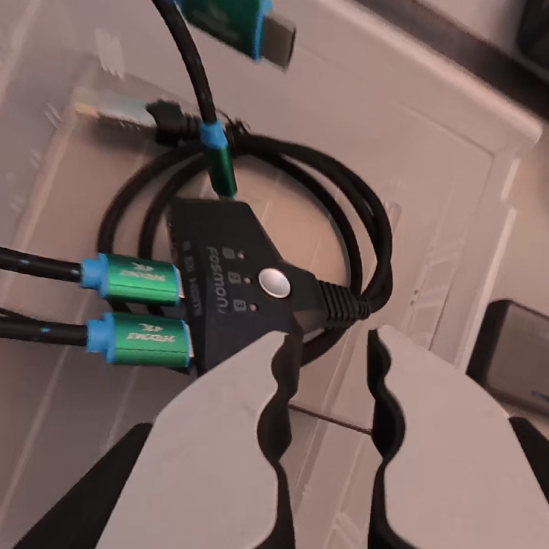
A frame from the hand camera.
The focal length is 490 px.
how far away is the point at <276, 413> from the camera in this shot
~97mm
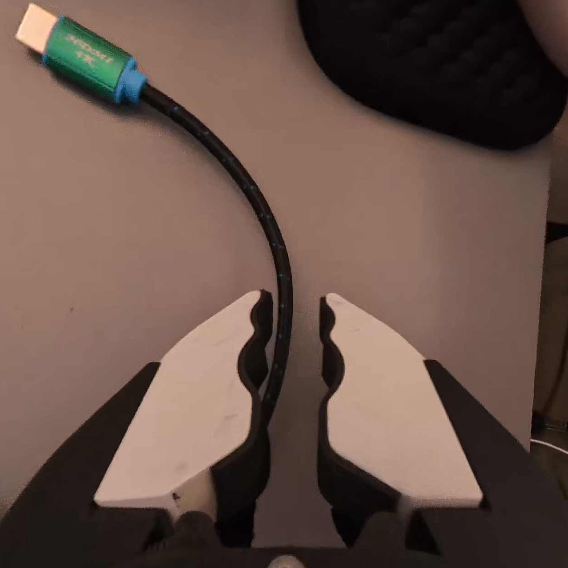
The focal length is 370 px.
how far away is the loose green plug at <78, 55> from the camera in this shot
~146mm
